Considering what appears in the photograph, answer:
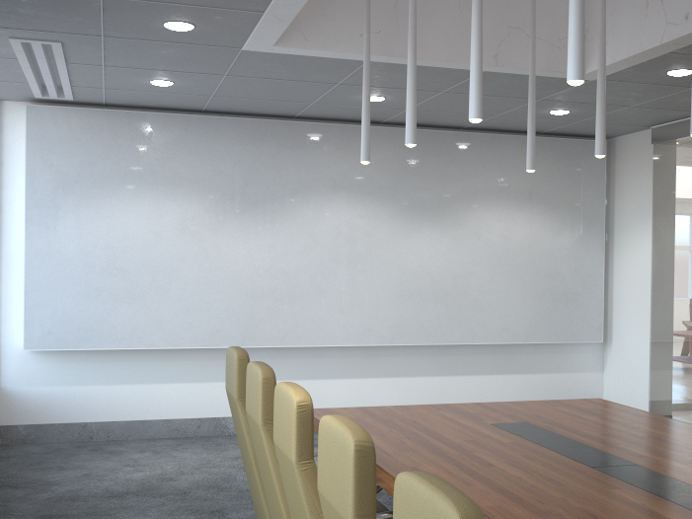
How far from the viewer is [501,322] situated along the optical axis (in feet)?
33.6

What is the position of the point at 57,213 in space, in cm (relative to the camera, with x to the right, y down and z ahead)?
(-290, -46, 897)

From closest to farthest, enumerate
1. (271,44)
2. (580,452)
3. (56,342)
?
(580,452) → (271,44) → (56,342)

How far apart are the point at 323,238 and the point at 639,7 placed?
4.36 m

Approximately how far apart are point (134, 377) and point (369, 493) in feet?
23.8

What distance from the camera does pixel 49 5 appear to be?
5645 mm

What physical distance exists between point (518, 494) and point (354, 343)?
19.8 ft

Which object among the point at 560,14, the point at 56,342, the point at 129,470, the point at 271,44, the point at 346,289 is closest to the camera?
the point at 271,44

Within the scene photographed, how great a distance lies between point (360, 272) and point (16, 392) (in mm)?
3800

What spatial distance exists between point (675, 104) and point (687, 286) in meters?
2.00

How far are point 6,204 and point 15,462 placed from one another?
2.59 meters

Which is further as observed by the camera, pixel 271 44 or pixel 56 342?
pixel 56 342

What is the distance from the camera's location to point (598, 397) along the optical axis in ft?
35.5

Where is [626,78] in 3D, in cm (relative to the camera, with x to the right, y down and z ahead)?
(238, -154, 736)

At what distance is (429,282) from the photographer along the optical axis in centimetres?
1001

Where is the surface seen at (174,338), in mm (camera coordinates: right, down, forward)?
(-1800, 836, 9267)

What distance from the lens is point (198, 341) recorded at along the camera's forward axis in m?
9.33

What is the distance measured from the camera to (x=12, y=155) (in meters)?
9.06

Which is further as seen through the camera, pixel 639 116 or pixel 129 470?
pixel 639 116

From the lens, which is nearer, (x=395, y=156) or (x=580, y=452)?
(x=580, y=452)

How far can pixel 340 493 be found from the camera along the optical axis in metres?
2.61

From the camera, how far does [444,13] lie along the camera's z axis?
686 centimetres

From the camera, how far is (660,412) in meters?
9.62
